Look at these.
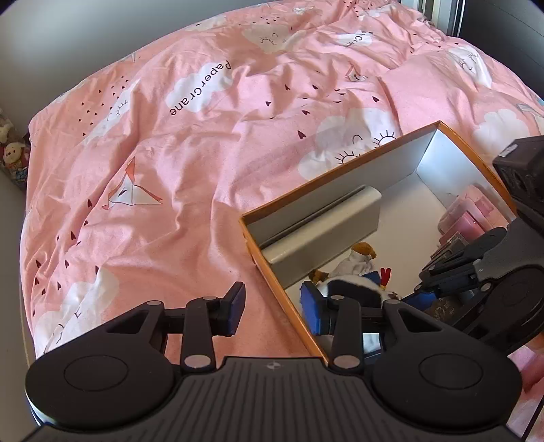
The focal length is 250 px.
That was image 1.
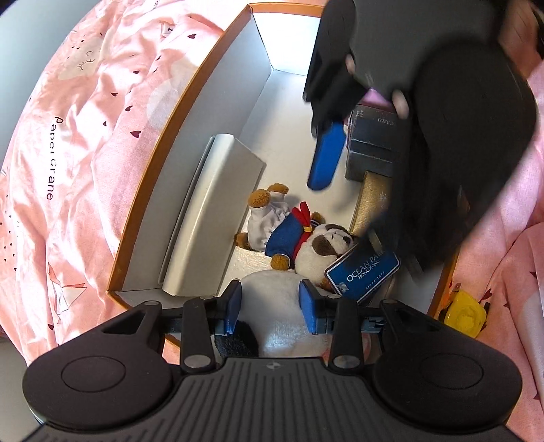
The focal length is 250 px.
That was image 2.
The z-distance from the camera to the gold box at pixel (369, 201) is 205 mm.
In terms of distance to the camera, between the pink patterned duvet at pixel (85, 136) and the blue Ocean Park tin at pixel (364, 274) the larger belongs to the pink patterned duvet.
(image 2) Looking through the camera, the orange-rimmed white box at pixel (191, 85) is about 181 mm away.
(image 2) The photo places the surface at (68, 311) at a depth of 274 mm.
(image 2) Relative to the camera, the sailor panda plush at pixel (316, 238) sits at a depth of 192 mm.
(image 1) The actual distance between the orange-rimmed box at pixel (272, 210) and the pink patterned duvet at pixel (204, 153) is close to 210 mm.
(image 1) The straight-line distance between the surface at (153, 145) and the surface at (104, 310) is 327 mm.
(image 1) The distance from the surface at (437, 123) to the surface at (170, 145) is 432 mm.
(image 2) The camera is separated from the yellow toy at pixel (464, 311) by 195 mm.
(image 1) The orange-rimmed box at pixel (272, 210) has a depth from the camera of 236 mm.
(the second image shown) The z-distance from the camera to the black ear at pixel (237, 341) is 120 mm.
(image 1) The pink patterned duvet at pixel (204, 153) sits 383 mm from the camera.
